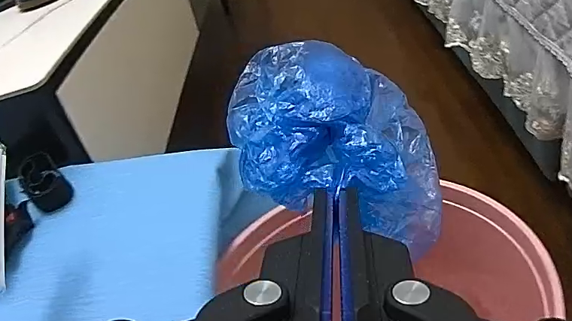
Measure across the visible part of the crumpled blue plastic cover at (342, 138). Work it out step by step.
Actual size ~ 7.2 cm
Endpoints: (231, 95), (438, 176)
Size in pixels = sqrt((438 - 231)**2 + (176 - 95)**2) = 222 px
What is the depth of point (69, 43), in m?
0.42
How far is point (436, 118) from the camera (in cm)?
87.9
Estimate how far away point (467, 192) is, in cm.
34.1
